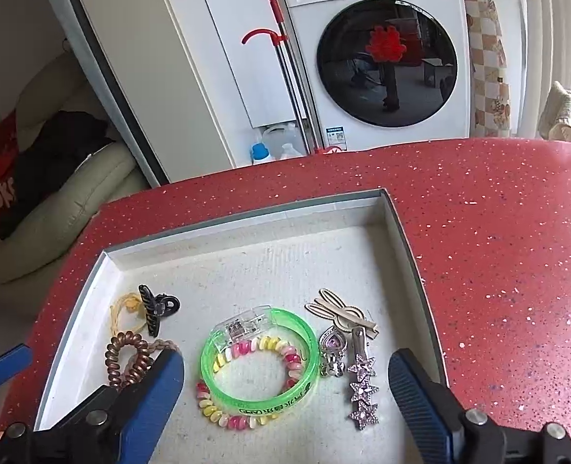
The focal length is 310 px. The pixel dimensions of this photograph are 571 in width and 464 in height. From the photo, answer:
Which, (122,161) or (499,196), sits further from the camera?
(122,161)

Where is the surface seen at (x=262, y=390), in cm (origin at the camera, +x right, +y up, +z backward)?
(-1.4, -9.9, -17.7)

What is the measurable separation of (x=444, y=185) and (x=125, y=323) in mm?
335

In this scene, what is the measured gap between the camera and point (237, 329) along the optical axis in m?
0.20

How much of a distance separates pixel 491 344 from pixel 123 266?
34.6 cm

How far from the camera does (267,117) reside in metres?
1.18

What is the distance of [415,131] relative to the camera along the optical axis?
107.8 centimetres

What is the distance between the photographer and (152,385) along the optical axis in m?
0.08

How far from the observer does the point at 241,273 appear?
0.850 feet

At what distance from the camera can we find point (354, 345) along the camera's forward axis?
17.6 centimetres

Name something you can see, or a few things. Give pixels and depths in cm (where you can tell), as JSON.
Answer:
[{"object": "red speckled table", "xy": [545, 306], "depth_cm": 16.2}, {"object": "star clip", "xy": [363, 394], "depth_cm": 15.3}, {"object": "brown coil tie", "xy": [125, 361]}, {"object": "pink-yellow coil tie", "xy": [237, 420]}, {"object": "green bangle", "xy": [217, 382]}, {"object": "beige clip", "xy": [337, 313], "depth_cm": 20.2}]

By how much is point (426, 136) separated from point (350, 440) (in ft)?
3.86

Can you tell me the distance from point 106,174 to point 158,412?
0.98 metres

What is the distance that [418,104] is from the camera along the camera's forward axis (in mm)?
1002

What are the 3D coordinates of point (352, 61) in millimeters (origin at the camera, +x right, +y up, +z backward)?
(226, 591, -939)

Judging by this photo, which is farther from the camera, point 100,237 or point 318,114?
point 318,114

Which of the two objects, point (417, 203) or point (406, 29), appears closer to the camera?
point (417, 203)

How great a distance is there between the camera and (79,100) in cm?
107.4
